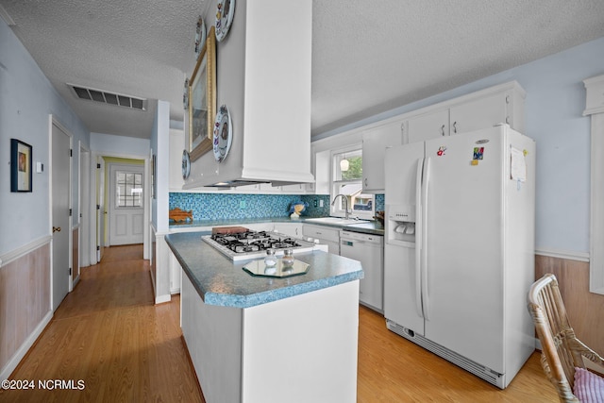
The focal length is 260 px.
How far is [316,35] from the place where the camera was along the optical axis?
1966mm

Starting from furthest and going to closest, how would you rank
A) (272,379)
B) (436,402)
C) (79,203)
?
(79,203) > (436,402) > (272,379)

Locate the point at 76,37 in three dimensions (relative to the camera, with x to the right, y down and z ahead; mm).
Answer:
(-1702, -1242, 1999)

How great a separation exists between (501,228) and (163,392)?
8.24 feet

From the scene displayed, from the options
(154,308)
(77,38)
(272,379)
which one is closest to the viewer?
(272,379)

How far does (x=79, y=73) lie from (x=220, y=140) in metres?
2.26

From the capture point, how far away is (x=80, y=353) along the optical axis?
2.16 metres

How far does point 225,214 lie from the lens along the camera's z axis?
4.22m

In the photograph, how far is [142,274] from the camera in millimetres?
4375

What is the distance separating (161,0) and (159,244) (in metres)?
2.50

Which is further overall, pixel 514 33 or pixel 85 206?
pixel 85 206

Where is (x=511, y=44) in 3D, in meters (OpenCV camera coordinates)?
(1.64, -1.23, 2.07)

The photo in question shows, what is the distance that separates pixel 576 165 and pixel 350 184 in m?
2.54

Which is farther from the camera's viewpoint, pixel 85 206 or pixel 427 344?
pixel 85 206

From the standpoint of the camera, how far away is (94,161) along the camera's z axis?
4.89m

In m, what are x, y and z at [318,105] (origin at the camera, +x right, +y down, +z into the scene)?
(0.21, -1.24, 3.40)

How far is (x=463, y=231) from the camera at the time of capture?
1974 mm

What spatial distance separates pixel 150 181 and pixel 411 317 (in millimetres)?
4288

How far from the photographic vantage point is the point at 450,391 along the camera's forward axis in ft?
5.87

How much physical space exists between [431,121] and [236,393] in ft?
9.14

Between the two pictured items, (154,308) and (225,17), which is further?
(154,308)

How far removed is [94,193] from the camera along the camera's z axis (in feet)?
16.4

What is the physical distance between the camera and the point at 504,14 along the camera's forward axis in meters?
1.74
